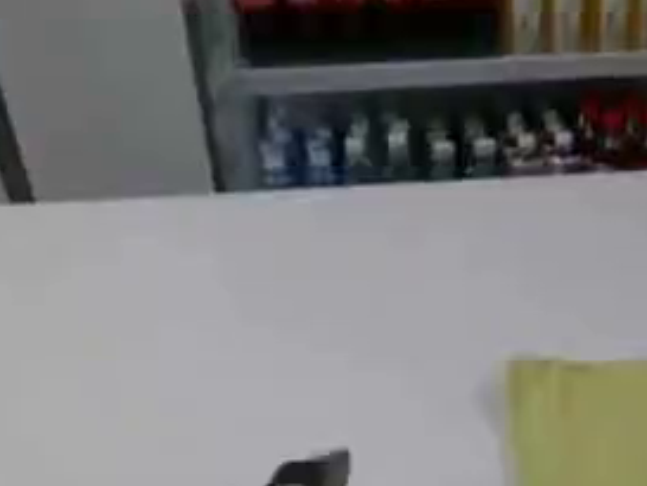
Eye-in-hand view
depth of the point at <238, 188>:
1.4 metres
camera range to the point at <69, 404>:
0.4 metres
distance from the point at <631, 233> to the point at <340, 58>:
0.9 metres
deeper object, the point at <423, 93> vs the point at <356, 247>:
The point at <423, 93>
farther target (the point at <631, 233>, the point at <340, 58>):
The point at <340, 58>
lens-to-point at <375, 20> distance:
1.3 metres
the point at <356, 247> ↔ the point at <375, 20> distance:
0.8 metres
